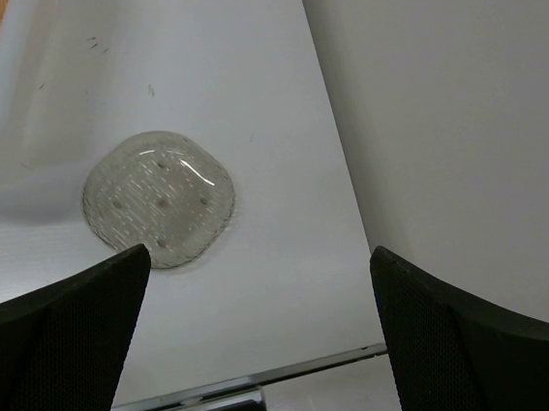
Which would the camera see as farther away: point 351,75 or point 212,279?
Answer: point 351,75
How far from the camera would you say the saucer at 159,199 is in cm? Digits only.
Answer: 40.7
What distance is there between the saucer at 159,199 and point 124,92 in cm? Digits only.
Answer: 13.8
I'm wondering how far point 213,155 is from point 45,68. [cm] Digits only.
Answer: 21.0
Is point 67,292 more in the foreground than point 35,54? (yes/no)
Answer: yes
Distance of point 45,68 from camera < 86 cm? (yes/no)
Answer: yes
Is point 213,155 at less than 30 cm from the camera? (yes/no)
Answer: no
